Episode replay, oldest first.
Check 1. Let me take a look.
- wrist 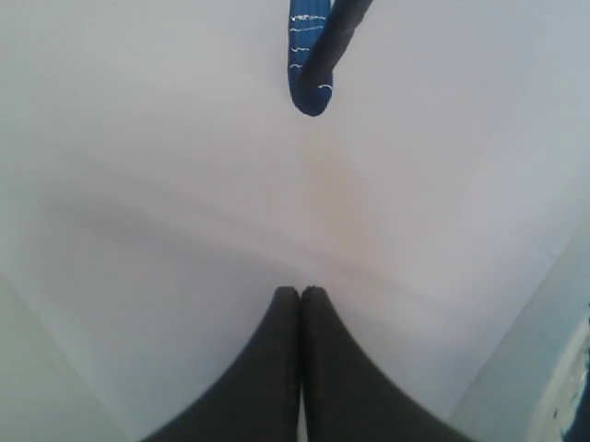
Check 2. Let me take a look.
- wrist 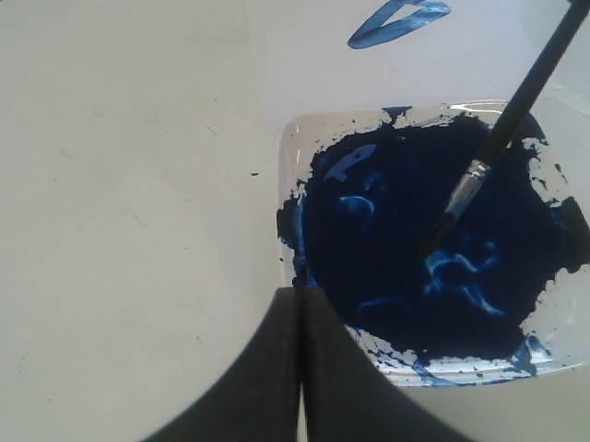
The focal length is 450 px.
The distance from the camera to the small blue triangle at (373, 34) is 50.9 cm.
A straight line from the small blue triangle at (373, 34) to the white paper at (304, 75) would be 10.1 cm long.
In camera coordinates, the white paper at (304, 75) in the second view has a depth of 47.4 cm.
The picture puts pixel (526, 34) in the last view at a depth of 50.9 cm.
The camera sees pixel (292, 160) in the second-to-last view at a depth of 16.7 cm.
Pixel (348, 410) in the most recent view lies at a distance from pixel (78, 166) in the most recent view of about 40.3 cm.
